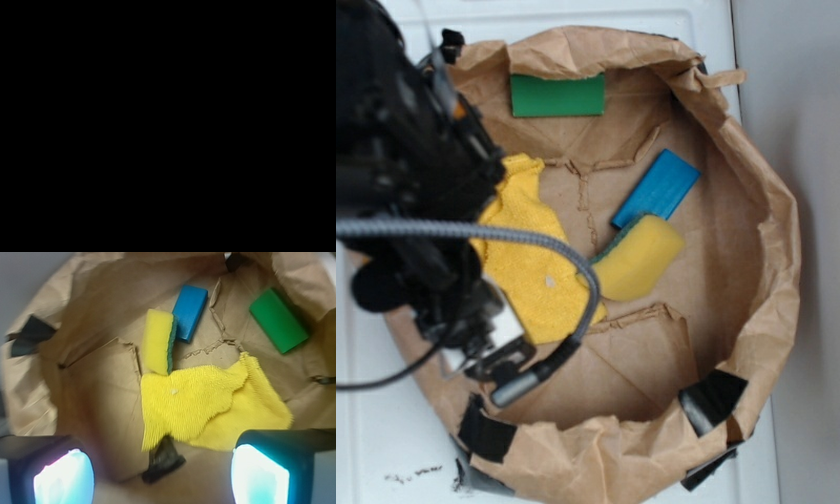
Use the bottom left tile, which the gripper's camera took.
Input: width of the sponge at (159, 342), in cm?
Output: 3.2 centimeters
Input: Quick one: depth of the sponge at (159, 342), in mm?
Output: 192 millimeters
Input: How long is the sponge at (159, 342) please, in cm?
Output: 6.3 centimeters
